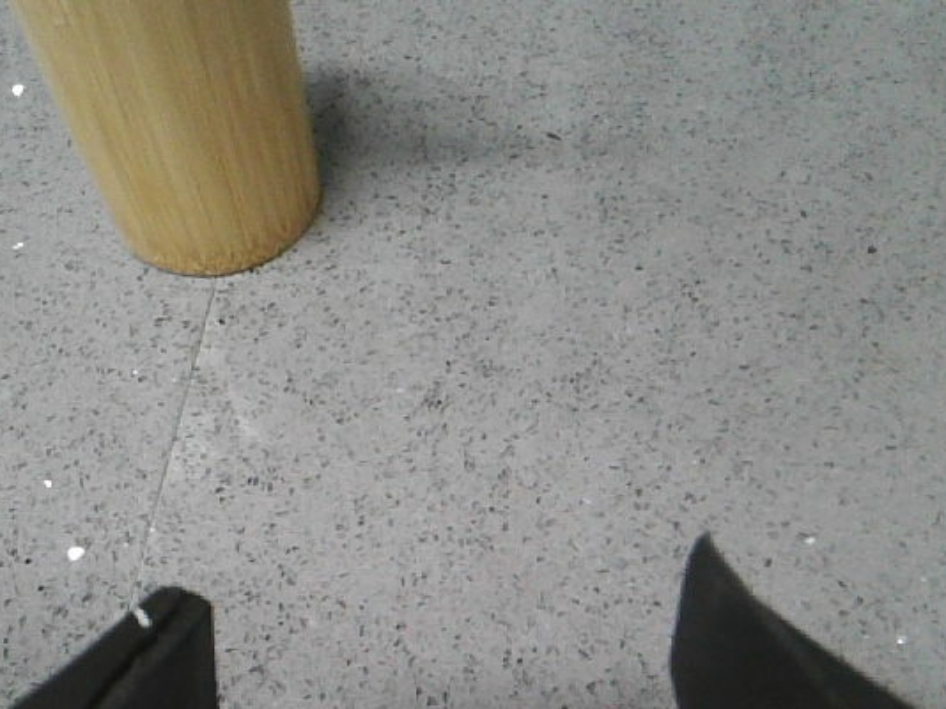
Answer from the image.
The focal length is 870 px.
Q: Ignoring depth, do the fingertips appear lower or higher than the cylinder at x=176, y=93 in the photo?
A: lower
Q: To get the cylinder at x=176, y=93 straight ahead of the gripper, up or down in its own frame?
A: up
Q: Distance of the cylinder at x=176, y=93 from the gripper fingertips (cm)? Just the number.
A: 19.9
